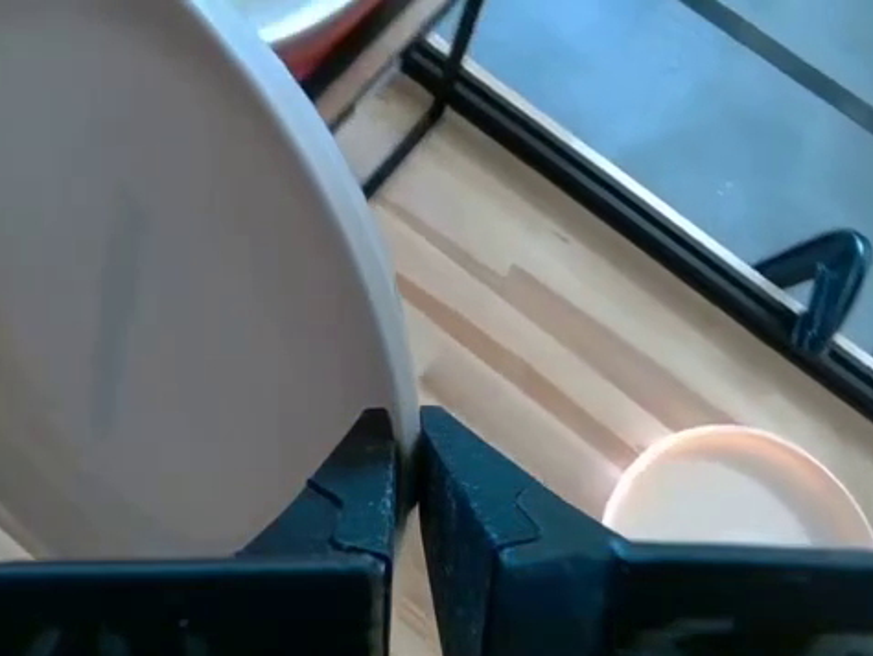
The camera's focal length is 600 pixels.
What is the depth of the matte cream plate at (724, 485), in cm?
39.6
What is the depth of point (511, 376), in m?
0.40
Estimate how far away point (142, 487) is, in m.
0.17
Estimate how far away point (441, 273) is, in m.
0.41
